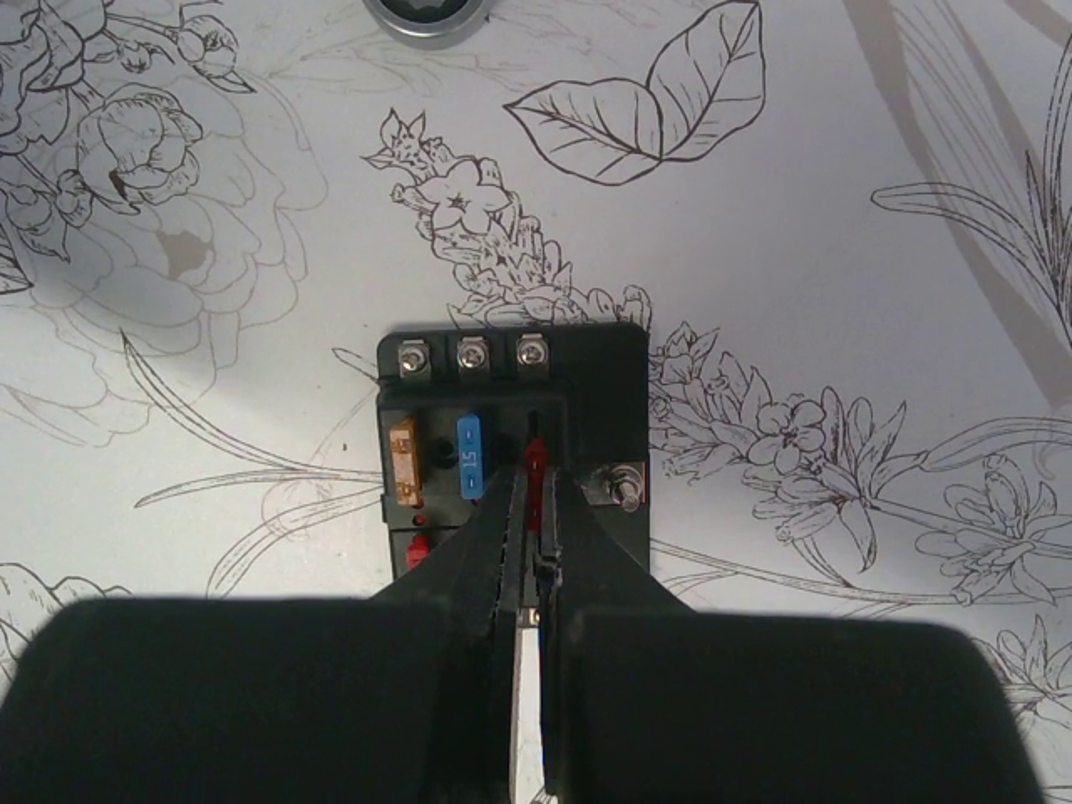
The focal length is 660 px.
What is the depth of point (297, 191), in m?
0.166
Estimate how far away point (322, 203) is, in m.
0.167
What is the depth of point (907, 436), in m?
0.184
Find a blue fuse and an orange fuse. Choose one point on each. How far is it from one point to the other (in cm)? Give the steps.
Blue fuse: pixel (471, 458), depth ≈ 15.8 cm
Orange fuse: pixel (404, 464), depth ≈ 16.2 cm
Difference across the image ≈ 1.7 cm
Depth difference = 16.2 - 15.8 = 0.4 cm
Total distance = sqrt(difference across the image^2 + depth difference^2) = sqrt(1.7^2 + 0.4^2) = 1.7 cm
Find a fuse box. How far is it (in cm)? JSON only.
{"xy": [595, 377], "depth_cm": 17.1}
